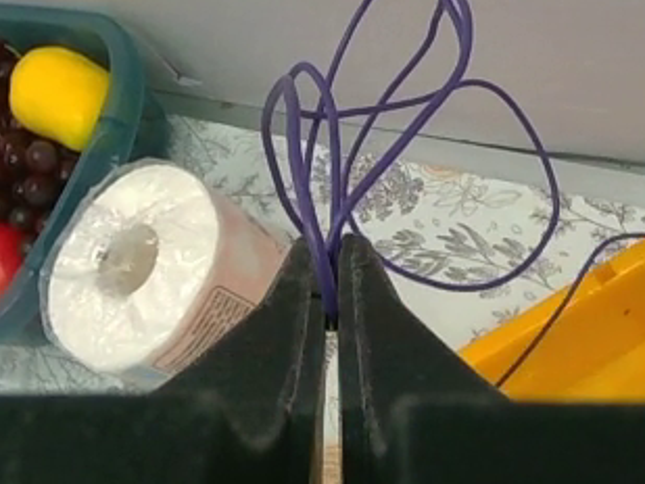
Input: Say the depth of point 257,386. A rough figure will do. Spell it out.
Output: eight centimetres
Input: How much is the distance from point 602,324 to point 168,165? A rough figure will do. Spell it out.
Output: twenty-three centimetres
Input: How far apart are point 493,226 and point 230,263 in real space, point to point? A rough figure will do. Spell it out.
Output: fourteen centimetres
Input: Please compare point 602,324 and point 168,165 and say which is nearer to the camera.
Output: point 602,324
